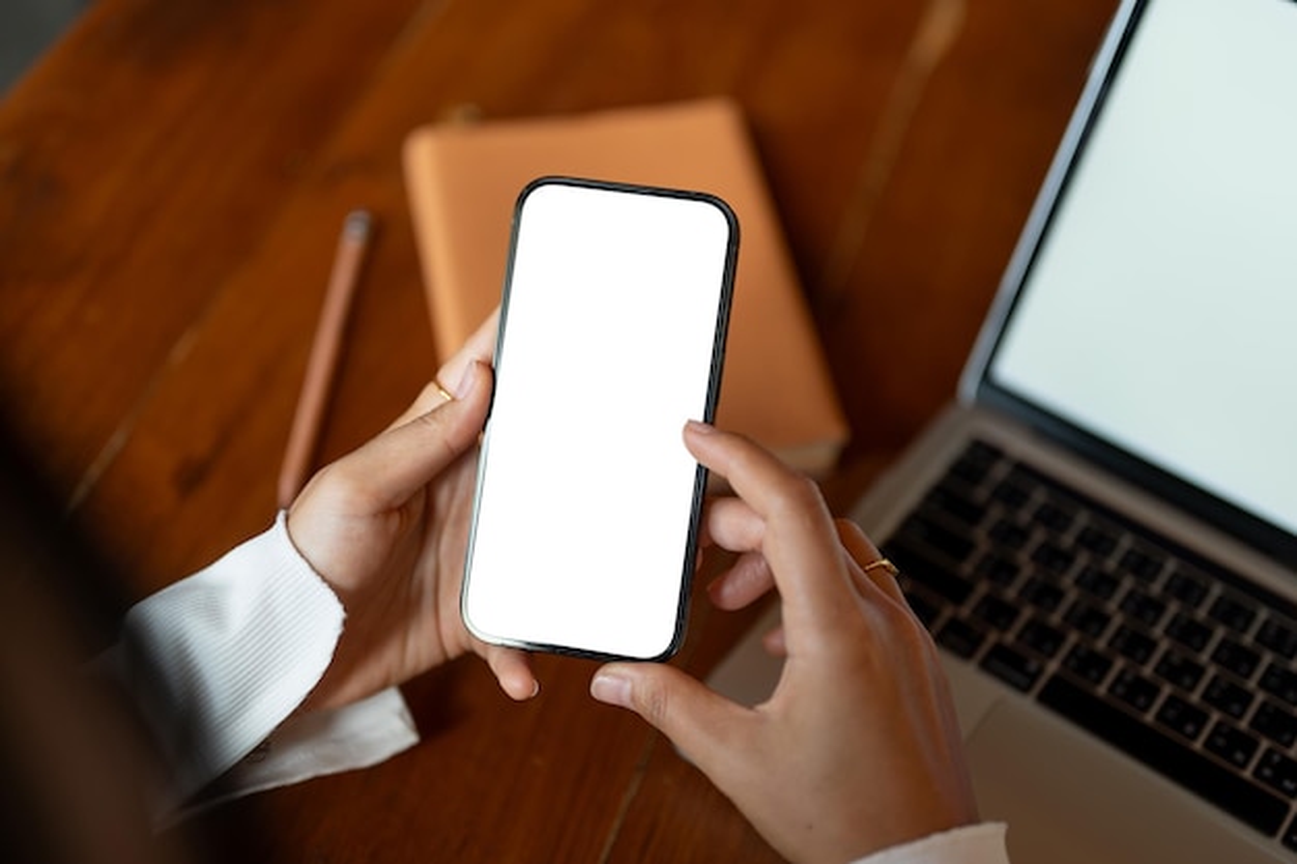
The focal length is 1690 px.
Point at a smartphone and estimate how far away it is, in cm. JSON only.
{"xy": [599, 419], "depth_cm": 51.1}
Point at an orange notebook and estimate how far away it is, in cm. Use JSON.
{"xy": [653, 158], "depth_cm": 65.5}
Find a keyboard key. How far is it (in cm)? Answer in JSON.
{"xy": [1167, 757], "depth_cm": 54.3}
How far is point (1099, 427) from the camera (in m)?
0.589
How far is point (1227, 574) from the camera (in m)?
0.575
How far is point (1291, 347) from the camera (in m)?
0.538
